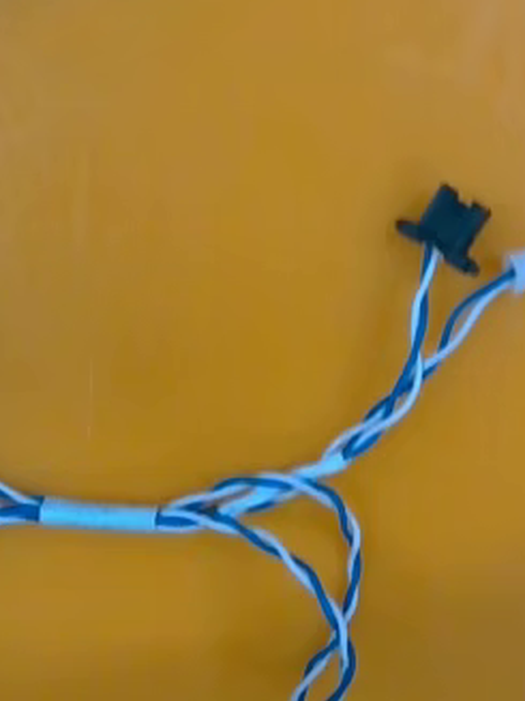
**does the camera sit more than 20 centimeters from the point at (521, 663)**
nope

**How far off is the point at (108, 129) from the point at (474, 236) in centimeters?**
6.1 centimeters

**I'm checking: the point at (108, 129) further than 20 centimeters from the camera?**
nope

